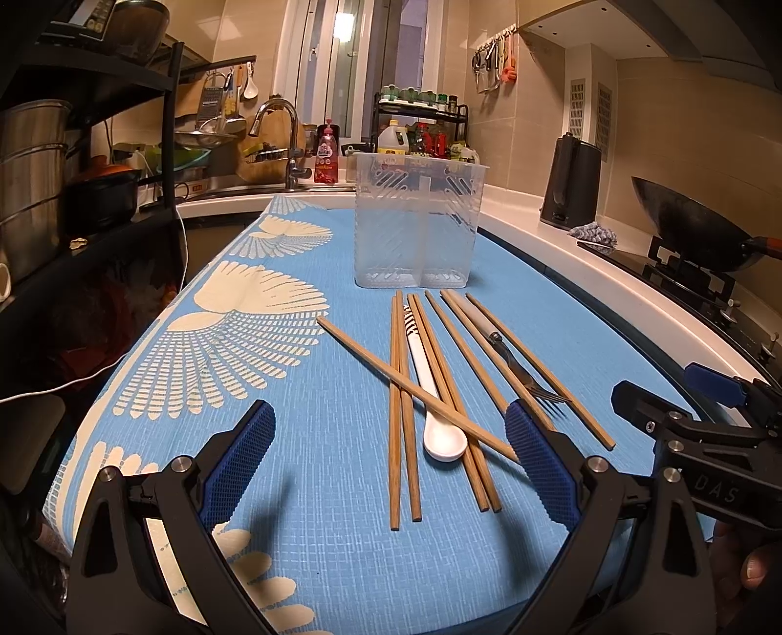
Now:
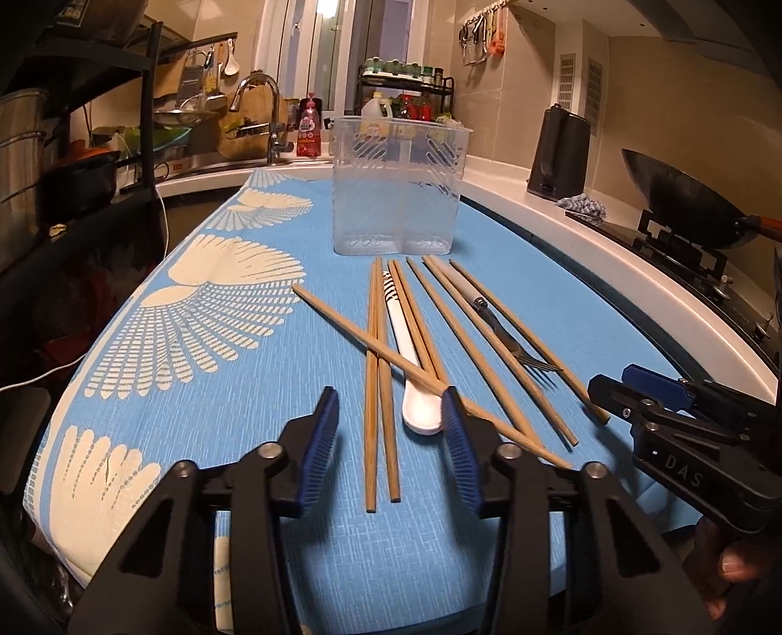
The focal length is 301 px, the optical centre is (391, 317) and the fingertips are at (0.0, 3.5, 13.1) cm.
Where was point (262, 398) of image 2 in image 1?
[292, 425]
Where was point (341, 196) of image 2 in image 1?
[364, 228]
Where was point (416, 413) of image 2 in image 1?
[436, 442]
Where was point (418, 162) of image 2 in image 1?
[437, 193]
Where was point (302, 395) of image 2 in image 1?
[330, 424]
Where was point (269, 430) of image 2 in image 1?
[299, 455]
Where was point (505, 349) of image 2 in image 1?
[518, 382]
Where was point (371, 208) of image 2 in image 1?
[393, 241]
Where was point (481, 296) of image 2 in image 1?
[496, 331]
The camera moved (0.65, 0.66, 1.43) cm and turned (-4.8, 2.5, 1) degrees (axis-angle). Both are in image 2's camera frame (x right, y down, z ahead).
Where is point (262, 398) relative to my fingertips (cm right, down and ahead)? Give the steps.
Match in image 1: (292, 425)
Lens distortion: too large to triangulate
Estimated depth: about 15.4 cm
Right of the camera: about -7.3 cm
Down from the camera: about 4.5 cm
From the fingertips = (right, down, depth) - fingertips = (-7.3, 4.5, 15.4) - (0.0, 3.5, 13.1) = (-7.3, 1.0, 2.3) cm
Between the fingers? no
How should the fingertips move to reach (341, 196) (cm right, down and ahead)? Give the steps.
Match in image 1: (364, 228)
Lens distortion: small
Corrected for the turn = (364, 228) rotated by (4.8, -2.5, -1) degrees = (348, 200)
Shift in x = 348 - 341 = 7 px, too small to triangulate
Estimated depth: about 30.3 cm
Right of the camera: about -5.4 cm
Down from the camera: about -13.2 cm
From the fingertips = (right, down, depth) - fingertips = (-5.4, -13.2, 30.3) - (0.0, 3.5, 13.1) = (-5.4, -16.7, 17.2) cm
Between the fingers? no
